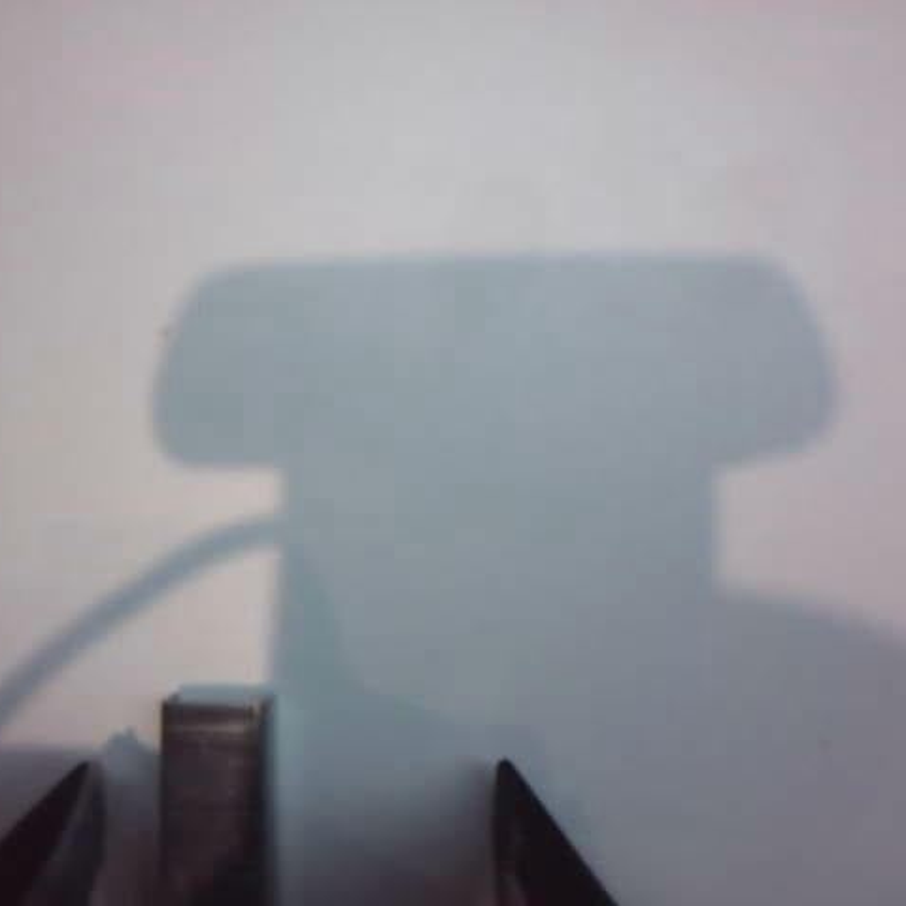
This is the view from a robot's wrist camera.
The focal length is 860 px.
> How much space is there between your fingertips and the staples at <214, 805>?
It measures 0.009 m.
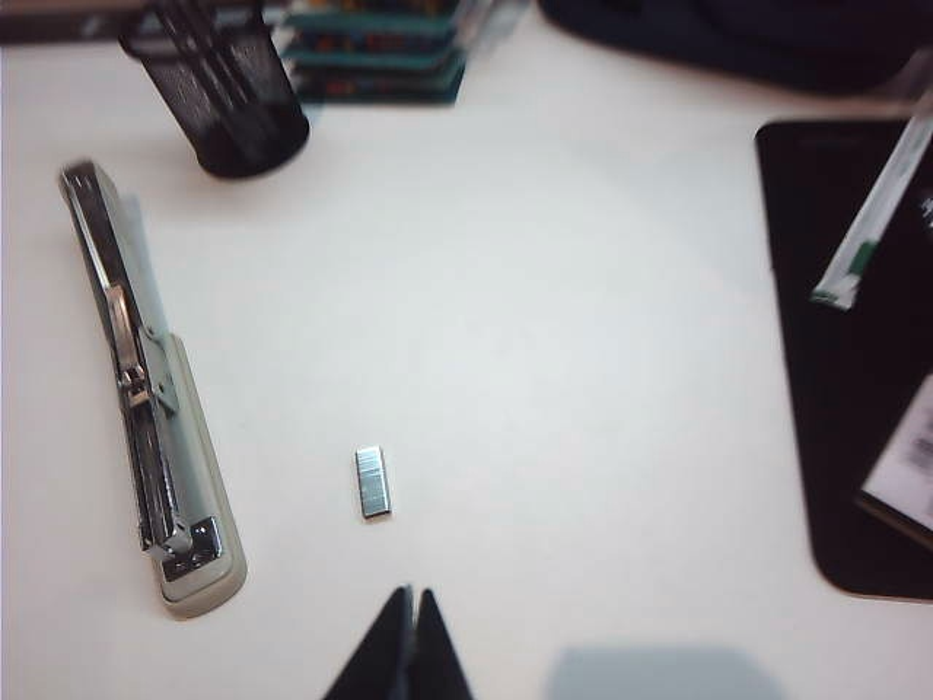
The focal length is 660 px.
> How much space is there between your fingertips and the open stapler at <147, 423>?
It measures 0.276 m.
